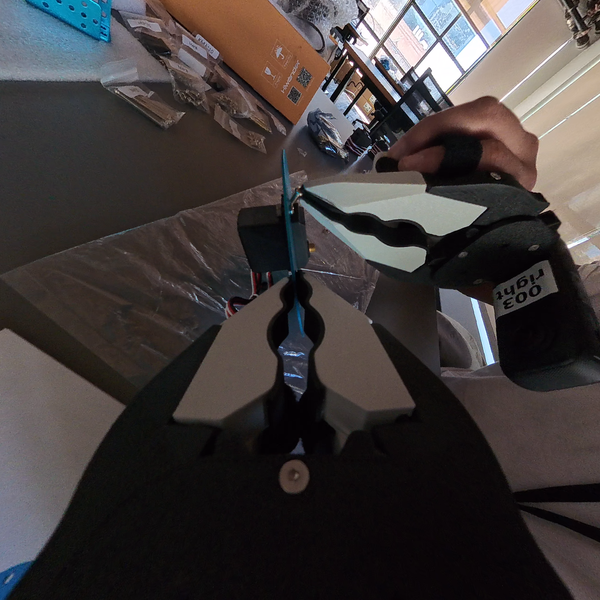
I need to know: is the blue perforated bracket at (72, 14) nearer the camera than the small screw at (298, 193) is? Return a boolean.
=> false
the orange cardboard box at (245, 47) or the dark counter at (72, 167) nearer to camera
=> the dark counter
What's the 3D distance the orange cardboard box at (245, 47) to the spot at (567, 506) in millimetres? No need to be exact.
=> 604 mm
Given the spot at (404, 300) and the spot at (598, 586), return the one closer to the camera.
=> the spot at (598, 586)
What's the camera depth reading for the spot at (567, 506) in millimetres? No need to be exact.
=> 217 mm
